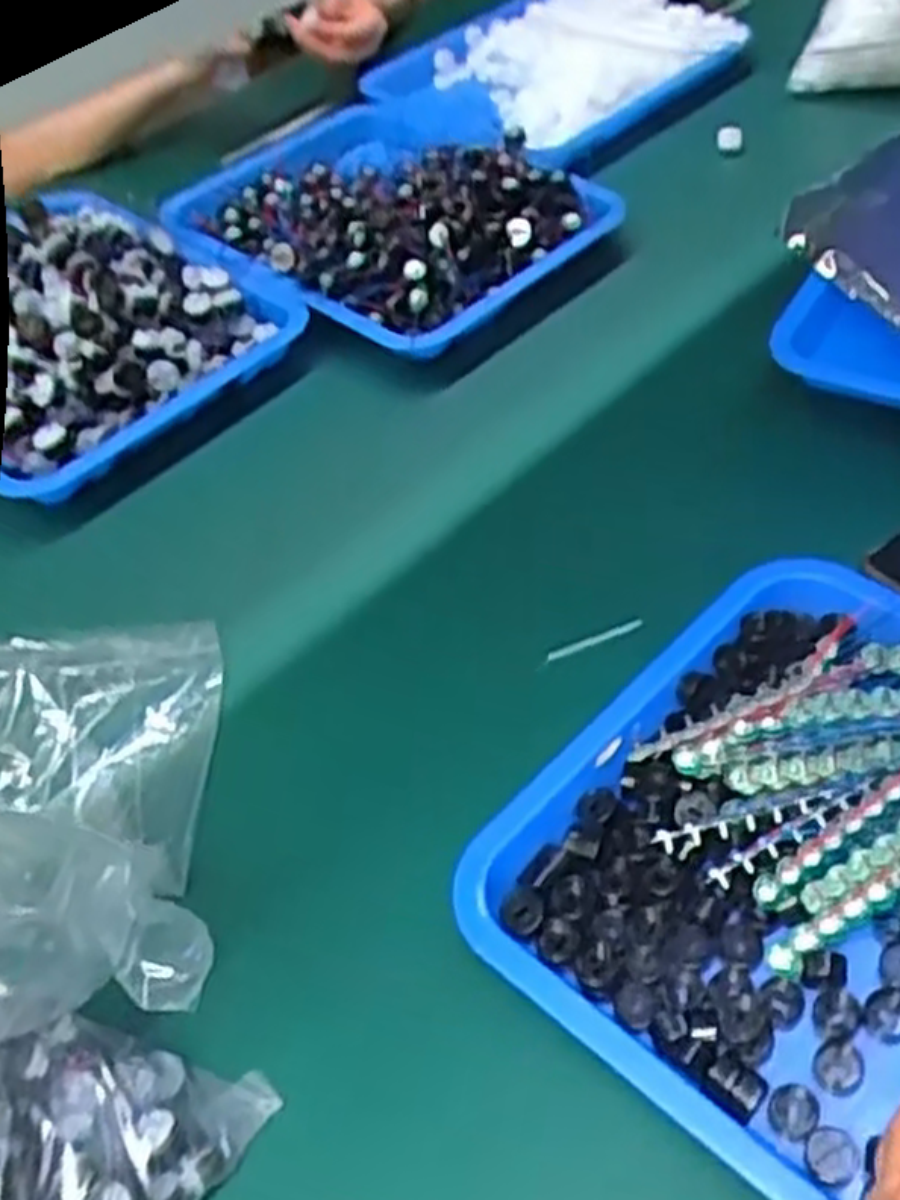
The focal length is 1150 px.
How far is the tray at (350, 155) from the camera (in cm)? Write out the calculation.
Edge pixels: (163, 218), (624, 206)
Actual size ≈ 36.7 cm
Size in pixels = √((624 − 163)² + (218 − 206)²) = 461 px
Distance from the camera = focal length × actual size ÷ size in pixels = 1150 × 36.7 ÷ 461 = 91.6 cm
